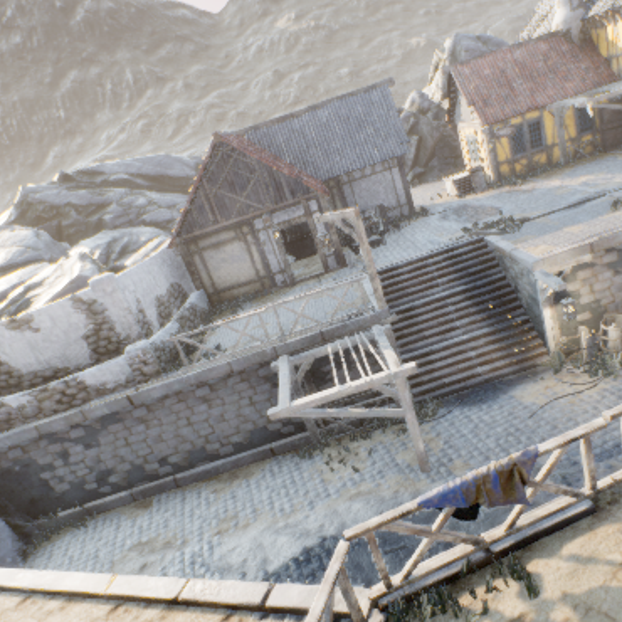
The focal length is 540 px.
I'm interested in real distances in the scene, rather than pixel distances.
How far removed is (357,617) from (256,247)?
54.6 feet

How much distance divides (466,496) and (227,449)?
11.6 metres

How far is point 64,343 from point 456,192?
19.4 metres

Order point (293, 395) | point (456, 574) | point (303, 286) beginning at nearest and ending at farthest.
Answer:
point (456, 574), point (293, 395), point (303, 286)

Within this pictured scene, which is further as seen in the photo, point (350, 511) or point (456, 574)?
point (350, 511)

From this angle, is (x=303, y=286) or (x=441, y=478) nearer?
(x=441, y=478)

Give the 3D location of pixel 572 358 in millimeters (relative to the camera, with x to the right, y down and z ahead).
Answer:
(8019, 1486, 15853)

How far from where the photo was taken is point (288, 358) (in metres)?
15.2

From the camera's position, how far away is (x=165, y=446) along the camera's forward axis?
54.4ft

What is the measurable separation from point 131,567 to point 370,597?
9.87 meters

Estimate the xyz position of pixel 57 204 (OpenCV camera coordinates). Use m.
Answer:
(-15.75, -6.54, 35.76)

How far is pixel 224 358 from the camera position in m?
16.0

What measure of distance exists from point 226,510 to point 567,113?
23389mm

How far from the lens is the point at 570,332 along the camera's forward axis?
15.9 meters

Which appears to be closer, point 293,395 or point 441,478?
point 441,478

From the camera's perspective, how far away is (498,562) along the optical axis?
6.22m

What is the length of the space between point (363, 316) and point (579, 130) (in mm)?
17528

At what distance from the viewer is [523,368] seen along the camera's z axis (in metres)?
16.2

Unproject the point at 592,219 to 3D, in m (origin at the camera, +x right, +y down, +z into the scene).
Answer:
(9.21, -2.95, 17.24)

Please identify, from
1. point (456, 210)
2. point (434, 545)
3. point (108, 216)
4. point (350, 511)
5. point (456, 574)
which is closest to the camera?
point (456, 574)

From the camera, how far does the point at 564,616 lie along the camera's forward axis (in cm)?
530

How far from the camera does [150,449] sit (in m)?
16.6

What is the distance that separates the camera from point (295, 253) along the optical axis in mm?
25307
